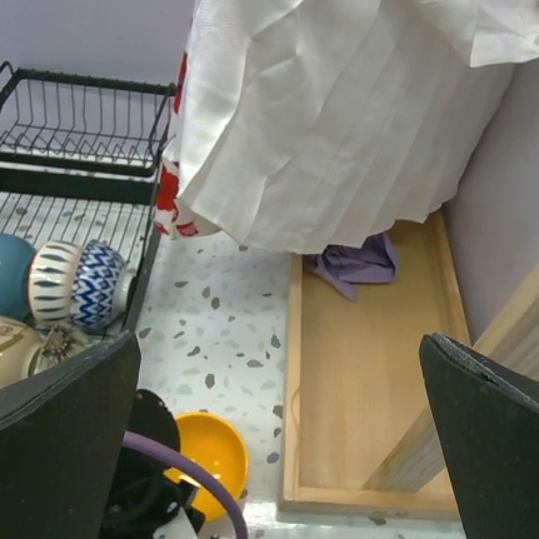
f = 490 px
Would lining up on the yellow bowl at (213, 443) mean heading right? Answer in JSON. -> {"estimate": false}
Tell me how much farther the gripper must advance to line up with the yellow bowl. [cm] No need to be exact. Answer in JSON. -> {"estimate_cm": 13}
